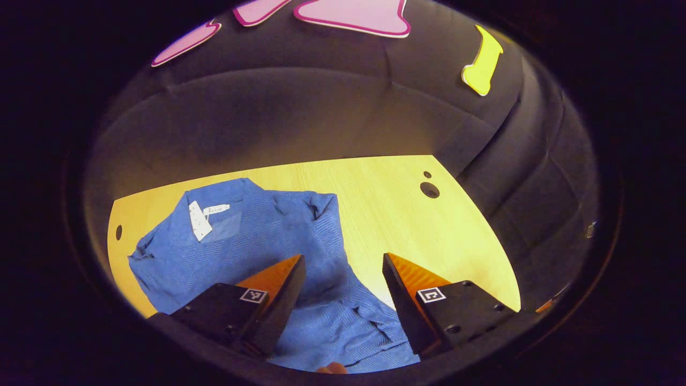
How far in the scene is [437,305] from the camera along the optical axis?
0.200 feet

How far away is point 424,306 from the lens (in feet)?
0.210

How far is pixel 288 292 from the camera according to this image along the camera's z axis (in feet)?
0.327

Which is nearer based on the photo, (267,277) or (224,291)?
(224,291)

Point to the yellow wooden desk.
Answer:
(407,225)

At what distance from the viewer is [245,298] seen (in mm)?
66

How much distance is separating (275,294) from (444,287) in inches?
4.04

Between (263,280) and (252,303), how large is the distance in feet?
0.124

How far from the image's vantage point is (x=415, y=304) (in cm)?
7.1

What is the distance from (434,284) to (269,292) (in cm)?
10.7

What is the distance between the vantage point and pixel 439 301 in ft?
0.209

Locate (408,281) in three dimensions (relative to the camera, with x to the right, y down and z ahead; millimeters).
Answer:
(46, 67, 100)

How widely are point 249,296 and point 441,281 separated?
123 mm

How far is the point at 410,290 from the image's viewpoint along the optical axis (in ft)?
0.291

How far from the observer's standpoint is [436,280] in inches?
3.73

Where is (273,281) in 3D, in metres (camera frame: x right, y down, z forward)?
(-0.049, 0.067, 0.101)
